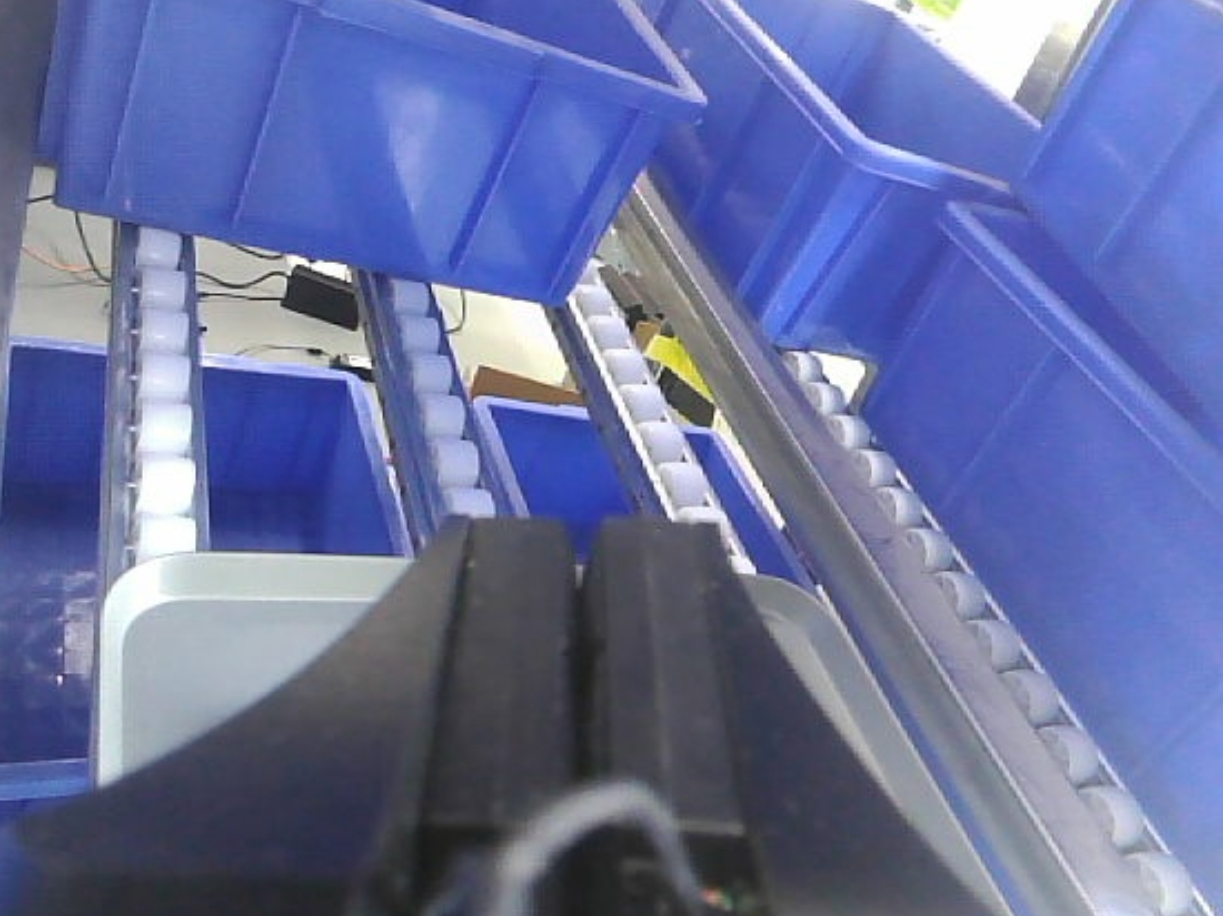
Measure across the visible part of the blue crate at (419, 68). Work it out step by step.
Physical size ≈ 33.1 cm
Opposite edges: (61, 9), (695, 115)
Apparent size = √((695 − 61)² + (115 − 9)²) = 643 px
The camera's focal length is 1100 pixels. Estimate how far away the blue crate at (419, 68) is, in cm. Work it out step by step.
Distance = focal length × physical size ÷ apparent size = 1100 × 33.1 ÷ 643 = 56.6 cm
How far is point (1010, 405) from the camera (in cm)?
66.6
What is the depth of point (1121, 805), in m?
0.544
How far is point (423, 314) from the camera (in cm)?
67.7
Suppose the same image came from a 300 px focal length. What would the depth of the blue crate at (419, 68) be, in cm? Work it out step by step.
Distance = focal length × physical size ÷ apparent size = 300 × 33.1 ÷ 643 = 15.4 cm
